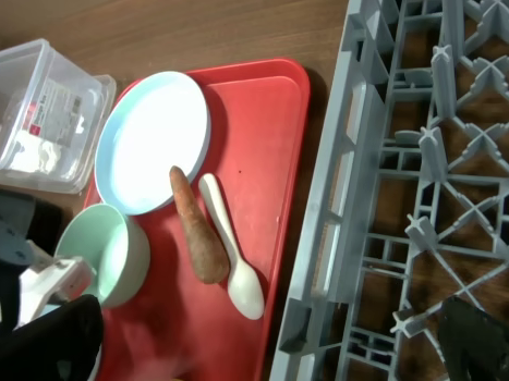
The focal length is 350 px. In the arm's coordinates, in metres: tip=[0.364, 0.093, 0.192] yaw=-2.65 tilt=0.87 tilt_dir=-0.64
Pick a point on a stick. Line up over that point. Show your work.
Stick: pixel (197, 234)
Where the gripper would land: (390, 309)
Gap right in the image: about -0.162 m
Gap up in the image: about 0.065 m
Image right, in the arm's axes = (cos(yaw), sin(yaw)) = (cos(-2.65), sin(-2.65)) = (-0.882, -0.472)
Image up, in the arm's axes = (-sin(yaw), cos(yaw)) = (0.472, -0.882)
Move = gap right * image right + gap up * image up = -0.162 * (-0.882, -0.472) + 0.065 * (0.472, -0.882) = (0.174, 0.019) m
Goal = tip + move = (0.364, 0.093) + (0.174, 0.019) = (0.538, 0.112) m
Length of the move = sqrt(0.174^2 + 0.019^2) = 0.175 m
Already lined up (within 0.02 m)? 0.175 >= 0.02, so no
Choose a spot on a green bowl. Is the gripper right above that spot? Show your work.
Green bowl: pixel (108, 250)
Where the gripper would land: (390, 309)
Gap right in the image: about -0.307 m
Gap up in the image: about 0.062 m
Image right, in the arm's axes = (cos(yaw), sin(yaw)) = (cos(-2.65), sin(-2.65)) = (-0.882, -0.472)
Image up, in the arm's axes = (-sin(yaw), cos(yaw)) = (0.472, -0.882)
Move = gap right * image right + gap up * image up = -0.307 * (-0.882, -0.472) + 0.062 * (0.472, -0.882) = (0.300, 0.090) m
Goal = tip + move = (0.364, 0.093) + (0.300, 0.090) = (0.664, 0.183) m
Length of the move = sqrt(0.300^2 + 0.090^2) = 0.313 m
Lined up (within 0.02 m)? 0.313 >= 0.02, so no
